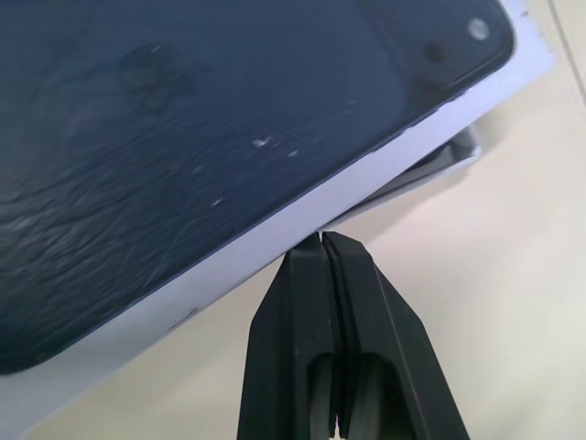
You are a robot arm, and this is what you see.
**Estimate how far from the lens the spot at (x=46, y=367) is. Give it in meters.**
0.071m

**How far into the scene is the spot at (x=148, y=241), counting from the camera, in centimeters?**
7.6cm

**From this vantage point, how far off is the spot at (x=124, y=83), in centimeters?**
7.8cm

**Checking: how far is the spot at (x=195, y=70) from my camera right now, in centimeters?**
8.3cm

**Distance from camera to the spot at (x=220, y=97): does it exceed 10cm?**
no

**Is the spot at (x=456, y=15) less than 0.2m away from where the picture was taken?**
yes

